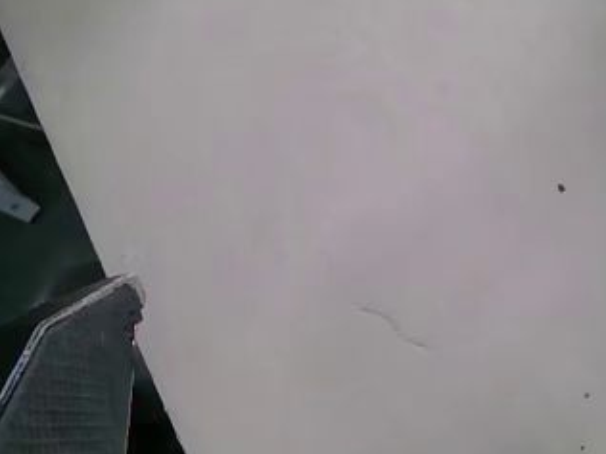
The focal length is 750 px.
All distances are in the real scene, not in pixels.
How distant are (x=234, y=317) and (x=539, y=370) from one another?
8.5cm

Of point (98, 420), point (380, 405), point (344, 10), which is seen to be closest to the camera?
point (98, 420)

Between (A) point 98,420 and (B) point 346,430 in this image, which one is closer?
(A) point 98,420

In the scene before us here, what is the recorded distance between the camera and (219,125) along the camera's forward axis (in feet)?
0.791

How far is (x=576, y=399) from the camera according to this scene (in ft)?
0.500

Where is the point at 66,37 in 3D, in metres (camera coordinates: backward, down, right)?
(-0.302, -0.076, -0.094)

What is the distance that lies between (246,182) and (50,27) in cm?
13.9

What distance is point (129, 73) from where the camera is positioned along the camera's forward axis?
27.4 centimetres

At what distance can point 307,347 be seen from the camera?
7.55 inches

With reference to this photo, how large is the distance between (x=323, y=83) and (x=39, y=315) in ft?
0.503

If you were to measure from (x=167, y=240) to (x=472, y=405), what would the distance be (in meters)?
0.110

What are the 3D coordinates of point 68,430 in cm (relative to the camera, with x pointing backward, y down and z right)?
(-7.9, 2.1, -2.4)

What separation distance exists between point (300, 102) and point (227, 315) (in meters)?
0.067

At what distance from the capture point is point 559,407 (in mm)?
154

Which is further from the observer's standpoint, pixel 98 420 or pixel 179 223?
pixel 179 223

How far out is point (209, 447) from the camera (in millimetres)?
196

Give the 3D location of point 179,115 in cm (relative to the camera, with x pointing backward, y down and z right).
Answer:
(-25.3, -3.7, -4.1)

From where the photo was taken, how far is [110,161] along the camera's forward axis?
261 millimetres

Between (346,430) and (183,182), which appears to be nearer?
(346,430)

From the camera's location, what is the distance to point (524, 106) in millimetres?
185

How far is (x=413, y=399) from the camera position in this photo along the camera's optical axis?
171mm

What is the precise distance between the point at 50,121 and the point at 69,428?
22.7 cm

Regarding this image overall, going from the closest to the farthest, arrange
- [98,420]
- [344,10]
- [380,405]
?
[98,420], [380,405], [344,10]
